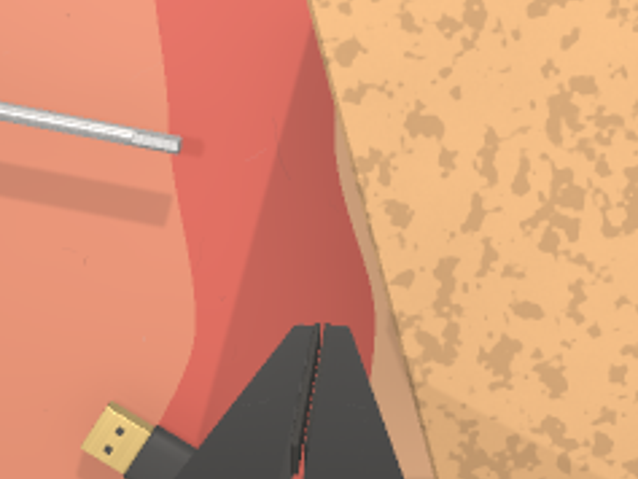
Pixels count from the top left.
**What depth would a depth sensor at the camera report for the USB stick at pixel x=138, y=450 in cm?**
23.0cm

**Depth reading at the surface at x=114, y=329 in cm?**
23.0cm

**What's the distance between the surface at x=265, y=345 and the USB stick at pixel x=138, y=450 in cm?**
3.8cm

